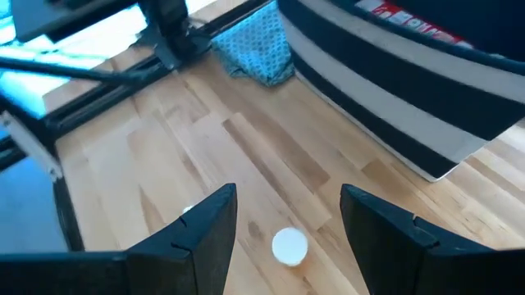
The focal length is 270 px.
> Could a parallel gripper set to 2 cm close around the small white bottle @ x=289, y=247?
Nope.
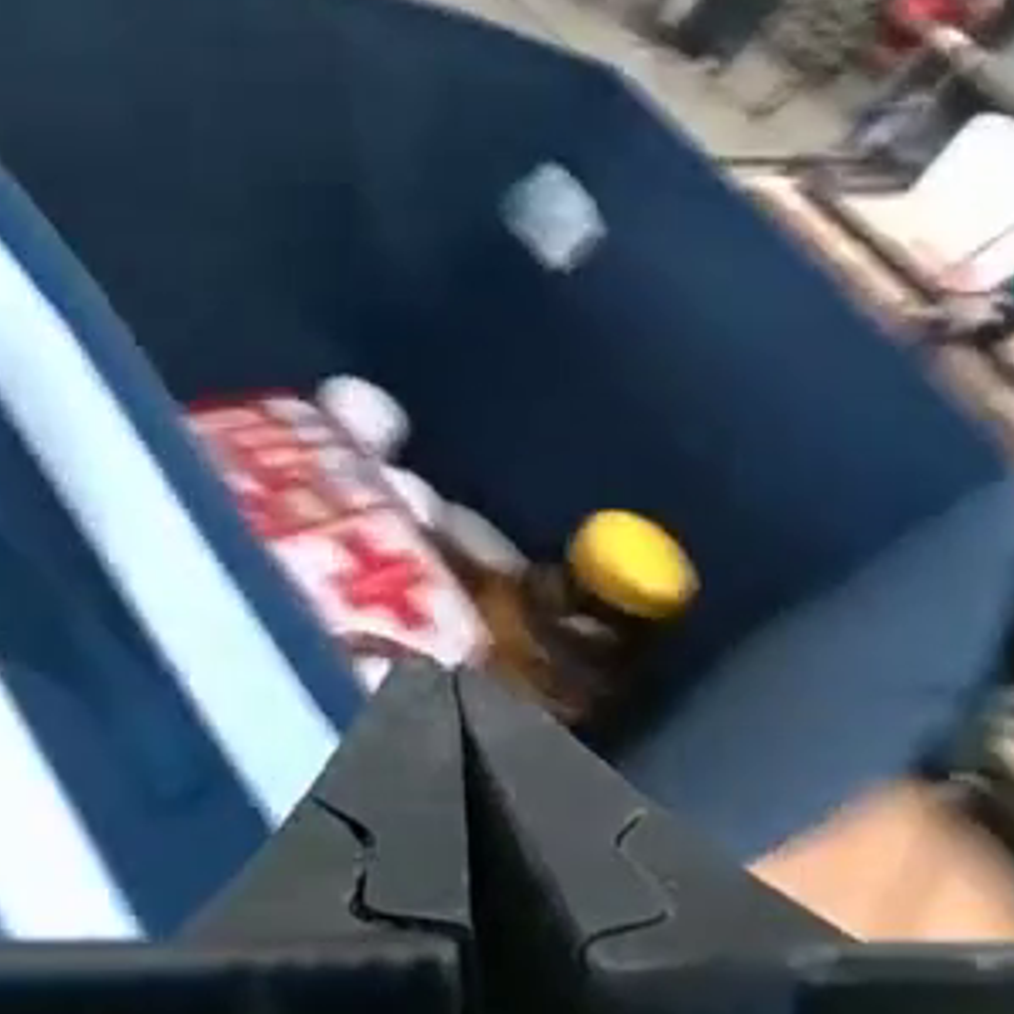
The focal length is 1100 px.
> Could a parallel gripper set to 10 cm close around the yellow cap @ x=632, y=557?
Yep.
